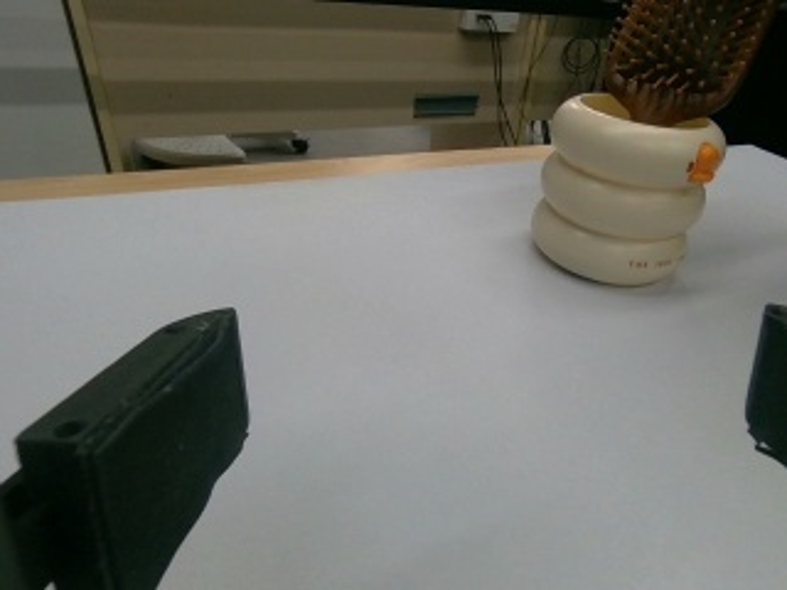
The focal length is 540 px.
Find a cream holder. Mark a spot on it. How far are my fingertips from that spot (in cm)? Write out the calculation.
Where the fingertips would meet: pixel (486, 330), depth: about 11.4 cm
Cream holder: pixel (625, 170), depth: about 29.1 cm
Ahead = object depth - fingertip depth = 29.1 - 11.4 = 17.7 cm
Right of the fingertips: about 9.1 cm
Down from the fingertips: about -7.6 cm
Distance = sqrt(ahead^2 + right^2 + down^2) = sqrt(17.7^2 + 9.1^2 + (-7.6)^2) = 21.3 cm
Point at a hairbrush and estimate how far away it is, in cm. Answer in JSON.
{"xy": [684, 47], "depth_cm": 30.2}
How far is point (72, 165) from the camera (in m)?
1.21
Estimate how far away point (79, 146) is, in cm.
119.5
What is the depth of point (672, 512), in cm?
20.0
